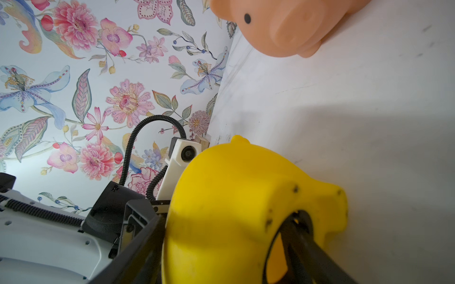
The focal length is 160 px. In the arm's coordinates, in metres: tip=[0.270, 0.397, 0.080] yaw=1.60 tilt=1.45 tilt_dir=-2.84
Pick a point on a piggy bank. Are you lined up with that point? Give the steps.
Piggy bank: pixel (285, 28)
Where the gripper would land if it went straight down: (223, 226)
Error right in the image ≈ 0.088 m
Error up in the image ≈ 0.099 m
Image right, in the arm's axes = (cos(yaw), sin(yaw)) = (cos(1.60), sin(1.60)) = (-0.029, 1.000)
Image up, in the arm's axes = (-sin(yaw), cos(yaw)) = (-1.000, -0.029)
Move = error right × image right + error up × image up = 0.088 × (-0.029, 1.000) + 0.099 × (-1.000, -0.029) = (-0.102, 0.085) m
Goal = tip + move = (0.270, 0.397) + (-0.102, 0.085) = (0.168, 0.482) m
Distance to move = √((-0.102)² + 0.085²) = 0.133 m
Lined up (within 0.02 m)? 0.133 ≥ 0.02, so no
